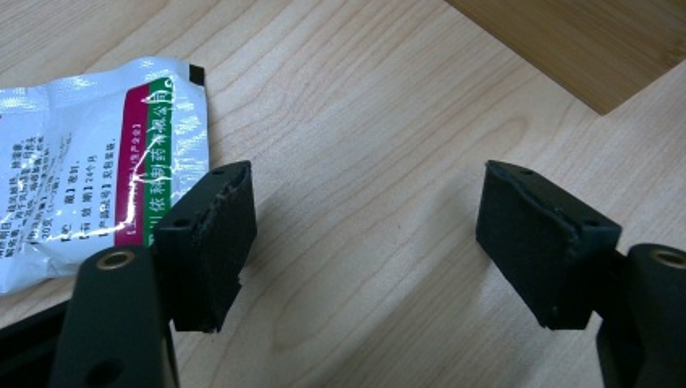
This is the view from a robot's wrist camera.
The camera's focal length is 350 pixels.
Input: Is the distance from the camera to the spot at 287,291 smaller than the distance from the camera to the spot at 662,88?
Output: Yes.
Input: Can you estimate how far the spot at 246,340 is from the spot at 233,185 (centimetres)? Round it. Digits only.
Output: 4
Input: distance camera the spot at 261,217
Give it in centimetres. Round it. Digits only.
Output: 11
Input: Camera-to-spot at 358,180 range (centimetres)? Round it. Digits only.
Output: 11
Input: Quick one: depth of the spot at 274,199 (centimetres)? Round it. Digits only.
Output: 11
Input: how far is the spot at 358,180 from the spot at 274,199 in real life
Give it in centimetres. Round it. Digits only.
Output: 3
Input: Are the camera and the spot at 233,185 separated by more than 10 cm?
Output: No.
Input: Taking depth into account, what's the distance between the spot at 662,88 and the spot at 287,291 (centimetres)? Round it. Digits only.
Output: 14
